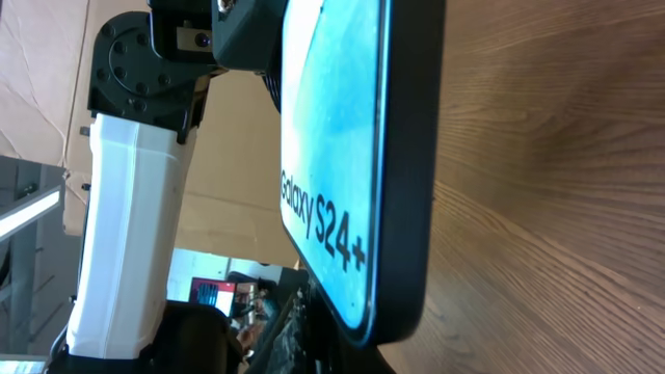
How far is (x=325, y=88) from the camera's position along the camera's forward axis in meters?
0.06

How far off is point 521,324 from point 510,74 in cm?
29.8

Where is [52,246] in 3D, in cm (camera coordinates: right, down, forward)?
(-349.5, 77.0, 420.5)

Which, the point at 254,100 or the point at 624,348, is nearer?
the point at 624,348

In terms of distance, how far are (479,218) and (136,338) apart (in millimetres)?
391

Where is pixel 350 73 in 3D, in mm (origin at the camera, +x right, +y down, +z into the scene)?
(3, -15, 44)

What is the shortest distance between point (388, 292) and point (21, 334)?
573.8 centimetres

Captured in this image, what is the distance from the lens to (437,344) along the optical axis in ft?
1.52

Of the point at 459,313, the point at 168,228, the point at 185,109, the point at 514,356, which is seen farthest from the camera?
the point at 459,313

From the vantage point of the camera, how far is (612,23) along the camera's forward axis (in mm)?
308

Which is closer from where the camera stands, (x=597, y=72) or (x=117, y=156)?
(x=117, y=156)

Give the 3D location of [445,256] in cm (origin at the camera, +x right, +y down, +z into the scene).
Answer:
(16.7, 10.2, 48.7)

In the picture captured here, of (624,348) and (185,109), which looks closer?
(185,109)

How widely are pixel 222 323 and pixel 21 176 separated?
4.62 metres

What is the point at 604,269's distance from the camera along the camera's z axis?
10.88 inches

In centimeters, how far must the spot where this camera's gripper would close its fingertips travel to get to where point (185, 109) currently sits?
17.6

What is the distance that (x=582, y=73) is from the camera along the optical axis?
1.077 ft

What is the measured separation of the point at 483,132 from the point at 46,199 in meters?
4.66

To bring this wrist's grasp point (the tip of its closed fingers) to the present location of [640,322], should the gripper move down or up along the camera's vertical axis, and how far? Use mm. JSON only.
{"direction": "down", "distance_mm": 66}

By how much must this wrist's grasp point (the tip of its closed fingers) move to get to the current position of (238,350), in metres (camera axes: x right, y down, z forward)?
(-0.086, 0.121, 0.222)

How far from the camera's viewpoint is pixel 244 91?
32.12 inches

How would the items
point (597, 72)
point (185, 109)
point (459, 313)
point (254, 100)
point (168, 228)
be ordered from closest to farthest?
point (185, 109) < point (168, 228) < point (597, 72) < point (459, 313) < point (254, 100)

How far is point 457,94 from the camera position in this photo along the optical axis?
1.748 feet

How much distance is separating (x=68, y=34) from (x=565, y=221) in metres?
0.96

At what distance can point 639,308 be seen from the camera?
9.78 inches

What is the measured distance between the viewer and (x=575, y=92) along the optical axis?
332mm

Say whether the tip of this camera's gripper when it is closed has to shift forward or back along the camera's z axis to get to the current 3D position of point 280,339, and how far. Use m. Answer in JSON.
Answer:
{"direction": "back", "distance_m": 0.031}
